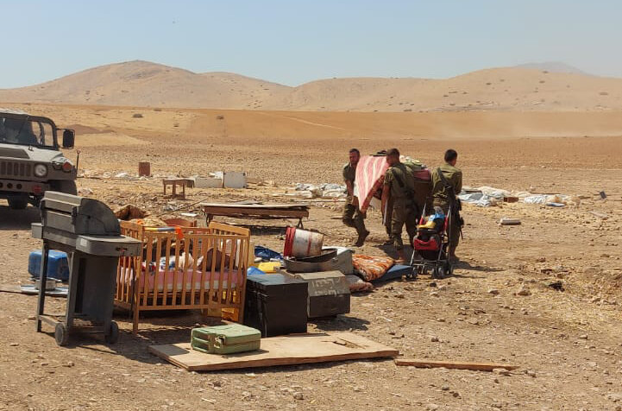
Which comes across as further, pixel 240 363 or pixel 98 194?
pixel 98 194

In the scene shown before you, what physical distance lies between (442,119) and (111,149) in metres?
42.6

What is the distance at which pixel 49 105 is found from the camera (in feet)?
249

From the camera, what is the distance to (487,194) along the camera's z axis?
22.5 meters

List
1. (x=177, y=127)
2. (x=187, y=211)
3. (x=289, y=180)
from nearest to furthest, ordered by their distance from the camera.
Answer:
(x=187, y=211) → (x=289, y=180) → (x=177, y=127)

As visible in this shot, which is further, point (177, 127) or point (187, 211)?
point (177, 127)

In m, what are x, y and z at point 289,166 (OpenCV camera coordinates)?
(-0.86, -1.57, 36.31)

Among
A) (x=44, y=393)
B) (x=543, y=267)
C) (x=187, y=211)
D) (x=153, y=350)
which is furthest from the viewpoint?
(x=187, y=211)

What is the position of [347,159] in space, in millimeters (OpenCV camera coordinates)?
(1651, -2103, 41375)

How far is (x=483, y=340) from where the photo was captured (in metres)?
8.96

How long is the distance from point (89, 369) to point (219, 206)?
885 cm

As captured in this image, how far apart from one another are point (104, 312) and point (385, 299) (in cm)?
399

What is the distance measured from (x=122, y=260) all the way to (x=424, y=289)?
433 centimetres

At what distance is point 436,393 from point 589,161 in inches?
1418

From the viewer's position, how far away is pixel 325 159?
41250mm

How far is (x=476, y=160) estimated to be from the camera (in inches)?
1649

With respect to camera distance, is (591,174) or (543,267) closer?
(543,267)

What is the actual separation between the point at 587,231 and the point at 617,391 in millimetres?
10194

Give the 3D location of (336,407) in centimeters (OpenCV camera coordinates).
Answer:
(18, 143, 642)

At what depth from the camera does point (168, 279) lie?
8203mm

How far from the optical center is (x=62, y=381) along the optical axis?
6422 mm

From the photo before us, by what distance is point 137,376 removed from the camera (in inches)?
264

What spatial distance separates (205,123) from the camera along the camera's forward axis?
218ft
